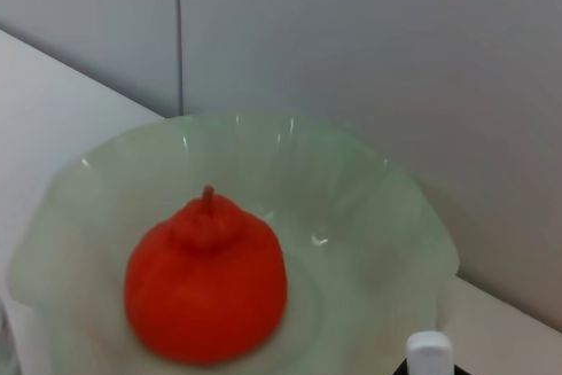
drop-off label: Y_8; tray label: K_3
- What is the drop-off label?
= Y_8
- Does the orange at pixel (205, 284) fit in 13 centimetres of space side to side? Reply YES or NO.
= YES
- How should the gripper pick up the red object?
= Close gently around its rounded sides and lift it straight up clear of the rim.
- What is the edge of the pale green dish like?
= Wavy and scalloped
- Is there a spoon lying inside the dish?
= No
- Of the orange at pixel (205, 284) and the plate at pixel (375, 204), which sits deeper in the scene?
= plate
